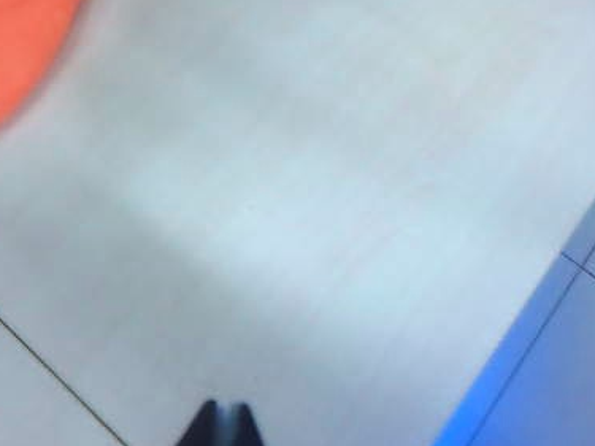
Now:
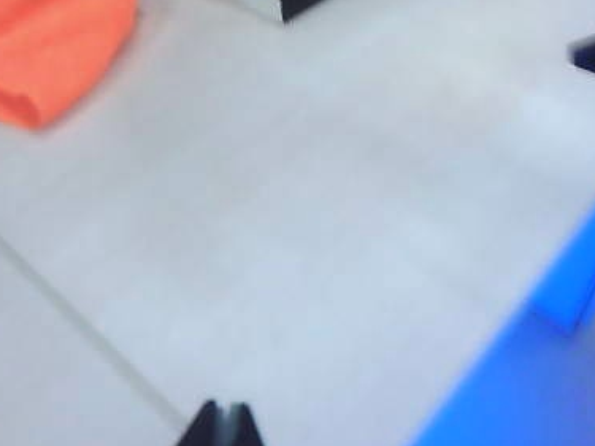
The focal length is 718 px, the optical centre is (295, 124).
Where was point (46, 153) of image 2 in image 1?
[2, 162]
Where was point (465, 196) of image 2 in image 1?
[454, 215]
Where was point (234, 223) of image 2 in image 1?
[215, 254]
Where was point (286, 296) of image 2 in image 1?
[273, 344]
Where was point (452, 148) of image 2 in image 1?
[442, 154]
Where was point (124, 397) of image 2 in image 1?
out of view
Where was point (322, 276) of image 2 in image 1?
[309, 320]
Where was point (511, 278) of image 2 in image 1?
[496, 317]
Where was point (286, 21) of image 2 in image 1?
out of view
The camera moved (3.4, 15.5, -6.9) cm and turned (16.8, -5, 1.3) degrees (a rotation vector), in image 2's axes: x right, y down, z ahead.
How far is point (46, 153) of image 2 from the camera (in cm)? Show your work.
Same point in image 1: (2, 162)
Lens distortion: small
Corrected for the turn = (2, 162) rotated by (-16.8, 5, -1.3) degrees = (61, 384)
Disparity in y = 384 − 153 = 231 px
Pixels from centre = 384 − 124 = 260 px
Depth = (focal length × move down − pixels from centre × move ahead) / disparity = (718 × 15.5 − 260 × (-6.9)) / 231 = (11129 − (-1794)) / 231 = 12923 / 231 = 55.9 cm
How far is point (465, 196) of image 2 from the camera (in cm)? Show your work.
Same point in image 1: (454, 215)
Lens distortion: small
Corrected for the turn = (454, 215) rotated by (-16.8, 5, -1.3) degrees = (543, 445)
Disparity in y = 445 − 196 = 249 px
Pixels from centre = 445 − 124 = 321 px
Depth = (focal length × move down − pixels from centre × move ahead) / disparity = (718 × 15.5 − 321 × (-6.9)) / 249 = (11129 − (-2214.9)) / 249 = 13343.9 / 249 = 53.6 cm
